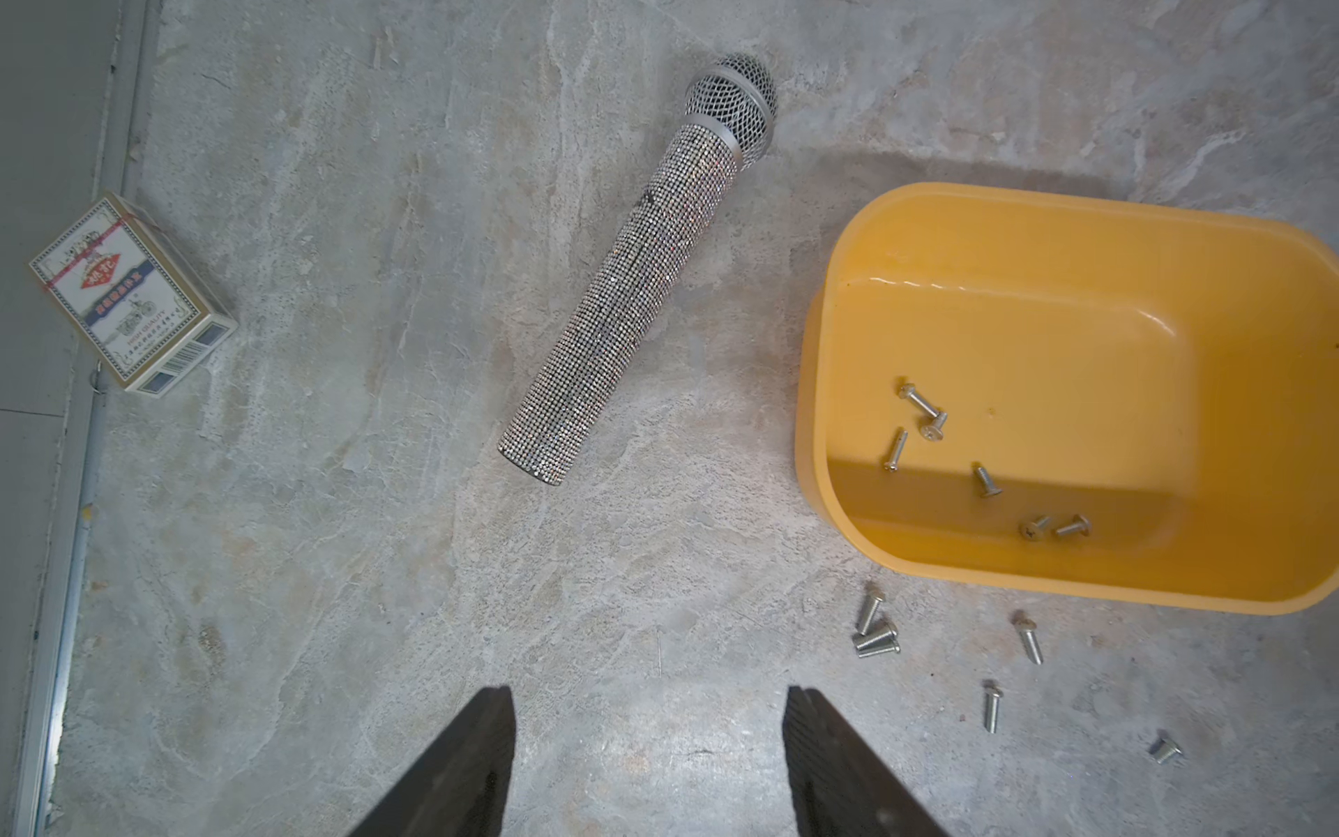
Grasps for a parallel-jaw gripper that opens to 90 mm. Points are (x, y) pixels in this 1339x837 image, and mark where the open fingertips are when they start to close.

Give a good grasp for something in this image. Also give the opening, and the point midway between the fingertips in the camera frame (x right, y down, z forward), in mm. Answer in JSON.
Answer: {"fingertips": [[596, 255], [684, 315]], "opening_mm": 58, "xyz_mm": [-7, -79, 259]}

